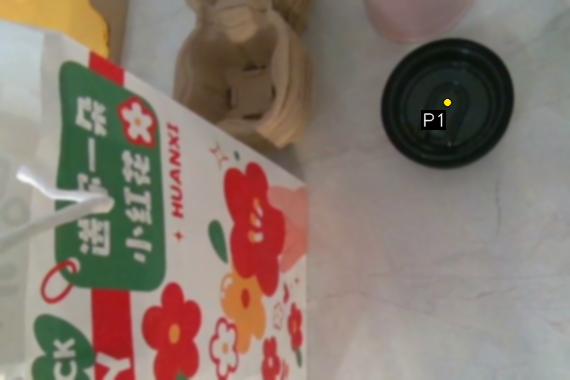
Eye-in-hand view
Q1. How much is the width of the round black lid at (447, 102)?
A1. 9.0 cm, roughly.

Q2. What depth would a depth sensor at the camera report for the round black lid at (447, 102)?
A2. Looks like 35.0 cm.

